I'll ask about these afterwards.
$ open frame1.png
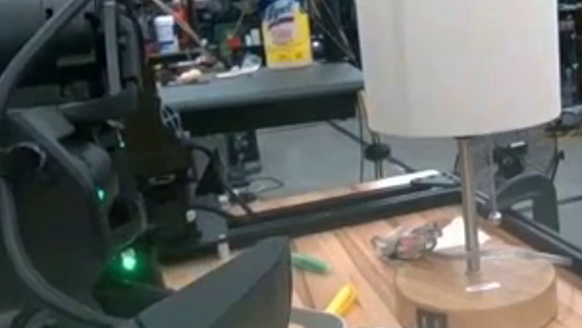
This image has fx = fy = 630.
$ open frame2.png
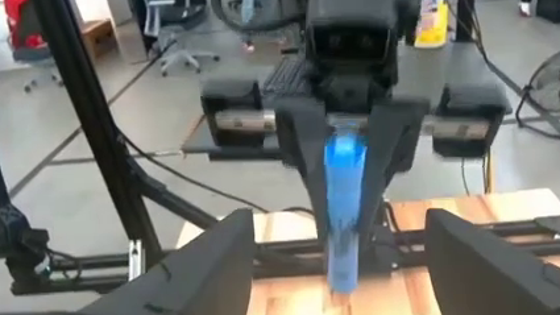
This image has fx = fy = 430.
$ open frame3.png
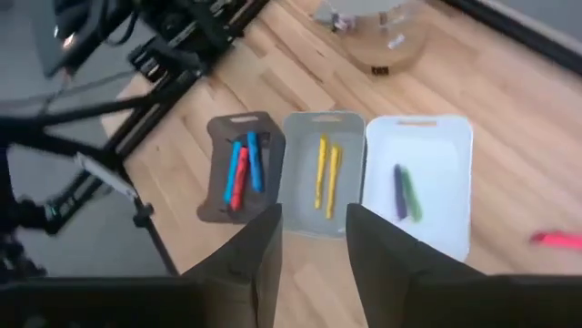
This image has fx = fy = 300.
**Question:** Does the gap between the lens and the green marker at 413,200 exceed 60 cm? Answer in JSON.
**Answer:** {"result": false}

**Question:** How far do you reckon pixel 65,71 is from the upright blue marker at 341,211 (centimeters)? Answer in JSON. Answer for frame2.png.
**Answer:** {"result_cm": 51}

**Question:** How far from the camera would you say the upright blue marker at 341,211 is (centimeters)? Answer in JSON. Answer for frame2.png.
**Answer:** {"result_cm": 20}

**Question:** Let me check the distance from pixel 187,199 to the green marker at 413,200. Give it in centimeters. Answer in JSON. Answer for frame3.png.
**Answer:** {"result_cm": 45}

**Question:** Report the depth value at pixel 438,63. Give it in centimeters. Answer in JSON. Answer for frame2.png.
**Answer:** {"result_cm": 115}

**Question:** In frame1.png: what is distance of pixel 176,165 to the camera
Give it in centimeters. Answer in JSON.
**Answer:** {"result_cm": 74}

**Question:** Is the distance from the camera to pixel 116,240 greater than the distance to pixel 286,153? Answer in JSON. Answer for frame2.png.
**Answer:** {"result": true}

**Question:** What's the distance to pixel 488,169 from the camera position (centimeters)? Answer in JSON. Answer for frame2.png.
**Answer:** {"result_cm": 128}

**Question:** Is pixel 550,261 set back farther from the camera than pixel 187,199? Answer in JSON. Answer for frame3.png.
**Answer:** {"result": false}

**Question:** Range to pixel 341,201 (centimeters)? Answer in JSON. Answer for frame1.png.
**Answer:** {"result_cm": 86}

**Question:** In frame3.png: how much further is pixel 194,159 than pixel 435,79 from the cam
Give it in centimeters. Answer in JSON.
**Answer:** {"result_cm": 16}

